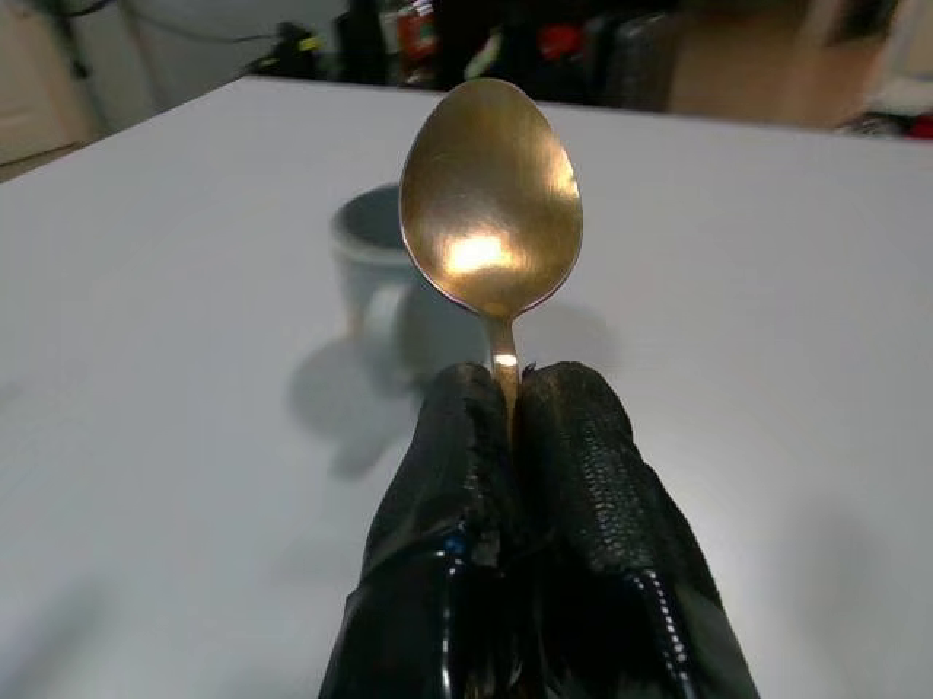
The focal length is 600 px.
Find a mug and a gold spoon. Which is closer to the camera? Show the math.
Mug: at (410, 331), depth ~ 24.2 cm
Gold spoon: at (490, 210), depth ~ 12.8 cm
Depths: 12.8 < 24.2
Answer: gold spoon
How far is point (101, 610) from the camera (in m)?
0.206
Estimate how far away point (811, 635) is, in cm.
18.8
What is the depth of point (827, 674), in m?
0.179
